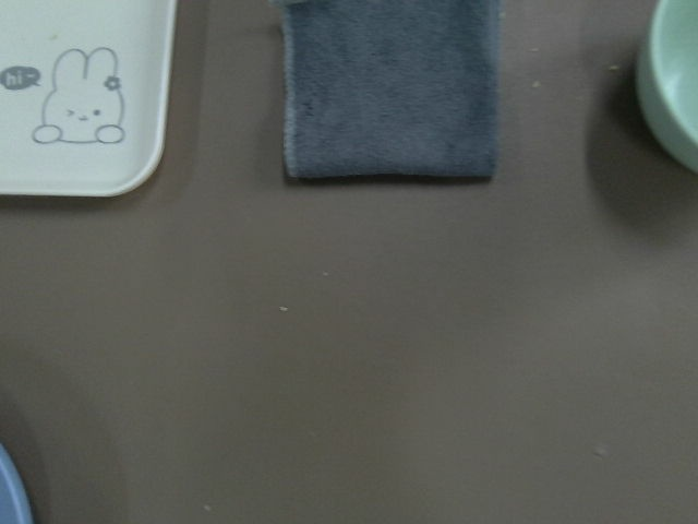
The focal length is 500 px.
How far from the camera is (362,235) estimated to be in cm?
29.8

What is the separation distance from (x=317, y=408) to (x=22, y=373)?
18.2cm

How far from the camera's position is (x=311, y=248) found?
300mm

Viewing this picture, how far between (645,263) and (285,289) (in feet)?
0.67

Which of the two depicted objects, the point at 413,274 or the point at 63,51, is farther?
the point at 63,51

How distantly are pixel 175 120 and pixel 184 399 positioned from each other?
17.0cm

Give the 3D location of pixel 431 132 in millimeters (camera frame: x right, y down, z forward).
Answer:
(46, -73, 287)

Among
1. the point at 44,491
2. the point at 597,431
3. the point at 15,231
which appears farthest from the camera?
the point at 15,231

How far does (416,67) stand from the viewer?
0.966 ft

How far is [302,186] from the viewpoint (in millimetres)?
304

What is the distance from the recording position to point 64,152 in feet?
1.04

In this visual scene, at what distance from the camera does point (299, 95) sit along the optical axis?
11.68 inches

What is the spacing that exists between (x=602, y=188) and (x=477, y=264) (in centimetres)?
8.4

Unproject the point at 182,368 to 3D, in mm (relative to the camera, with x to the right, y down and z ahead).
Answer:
(-99, 64, 298)

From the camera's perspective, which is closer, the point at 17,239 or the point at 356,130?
the point at 356,130

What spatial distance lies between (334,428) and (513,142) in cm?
19.6

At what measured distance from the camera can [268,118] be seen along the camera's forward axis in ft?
1.02

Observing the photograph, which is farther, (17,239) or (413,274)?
(17,239)

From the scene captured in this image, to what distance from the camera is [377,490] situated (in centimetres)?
28.1

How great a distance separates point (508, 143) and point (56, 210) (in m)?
0.28

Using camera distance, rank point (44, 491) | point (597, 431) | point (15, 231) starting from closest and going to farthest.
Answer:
point (597, 431) < point (44, 491) < point (15, 231)

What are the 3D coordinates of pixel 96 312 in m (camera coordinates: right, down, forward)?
(-0.154, 0.032, 0.306)

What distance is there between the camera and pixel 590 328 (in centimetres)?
28.2
